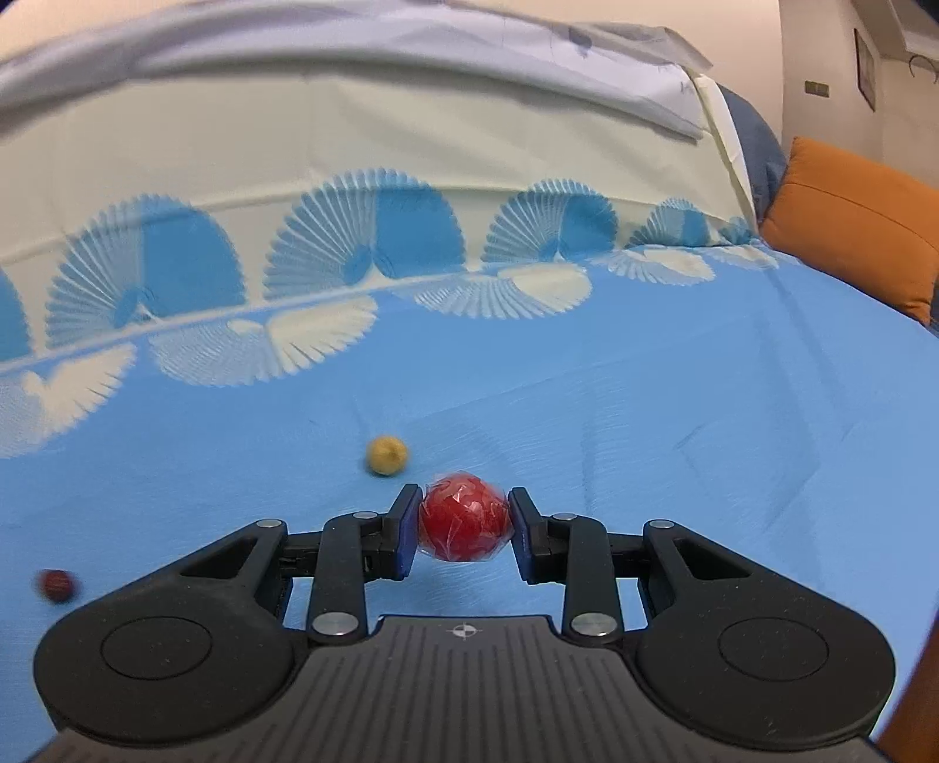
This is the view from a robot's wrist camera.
### quick depth q: does the red fruit at (464, 515) need to go farther from the cam or closer to the cam to get to the yellow fruit at (386, 454)?
farther

### Is the yellow fruit at (386, 454) thinner than 4 centimeters in width?
yes

